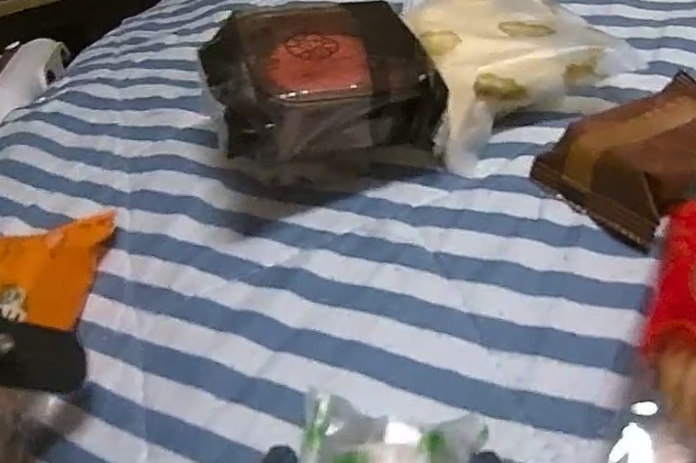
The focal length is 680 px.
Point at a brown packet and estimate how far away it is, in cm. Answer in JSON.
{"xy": [658, 155], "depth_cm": 21.0}
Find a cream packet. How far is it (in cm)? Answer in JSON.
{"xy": [507, 54], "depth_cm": 24.2}
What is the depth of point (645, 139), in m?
0.216
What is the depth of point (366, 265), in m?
0.222
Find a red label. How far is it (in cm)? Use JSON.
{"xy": [328, 91], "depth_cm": 21.7}
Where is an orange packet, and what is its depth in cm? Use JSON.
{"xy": [48, 274], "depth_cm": 21.5}
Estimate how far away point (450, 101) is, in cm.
24.5
